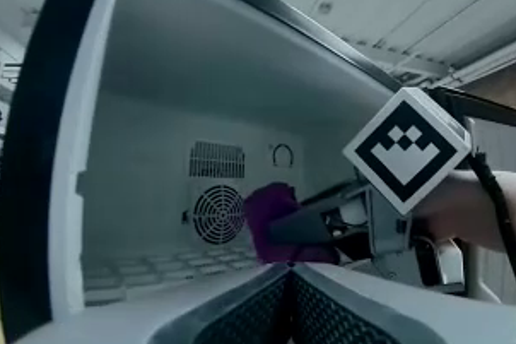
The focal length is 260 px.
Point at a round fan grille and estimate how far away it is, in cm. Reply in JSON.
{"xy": [219, 209], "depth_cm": 33.8}
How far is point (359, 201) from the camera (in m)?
0.201
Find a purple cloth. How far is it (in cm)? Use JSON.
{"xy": [274, 199], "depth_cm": 25.8}
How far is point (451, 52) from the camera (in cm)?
310.1
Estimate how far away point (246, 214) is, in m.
0.270
